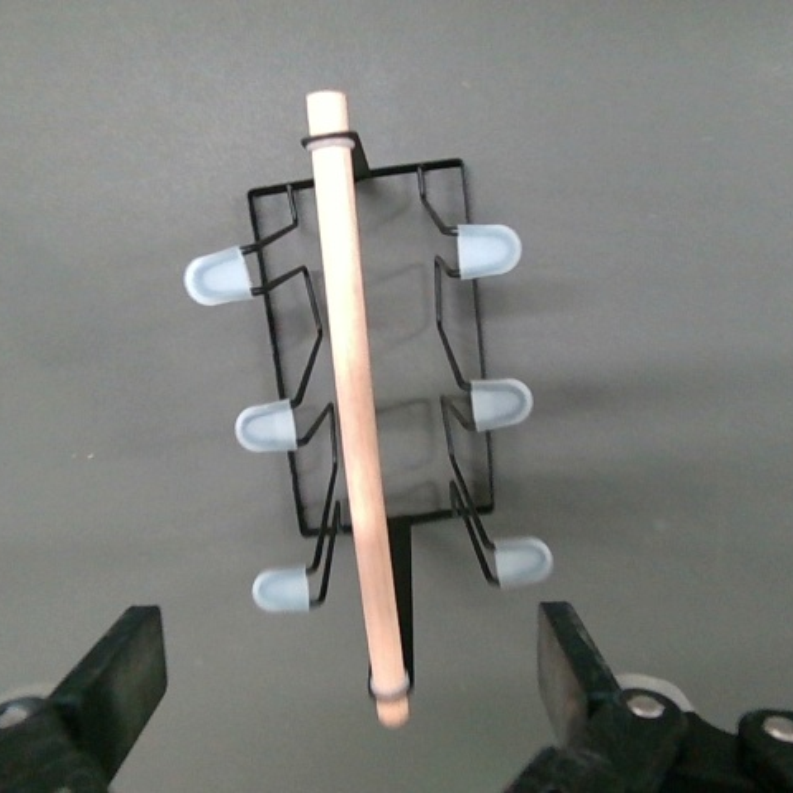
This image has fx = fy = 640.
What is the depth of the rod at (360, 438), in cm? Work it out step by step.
Actual span ≈ 25.3 cm
Edge pixels: (325, 92), (390, 728)
Span in the image = √((390 - 325)² + (728 - 92)²) = 639 px
Depth = focal length × actual span / span in the image = 640 × 25.3 / 639 = 25.3 cm
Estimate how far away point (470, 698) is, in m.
0.468
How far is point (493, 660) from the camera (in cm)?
46.1
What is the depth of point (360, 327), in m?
0.235
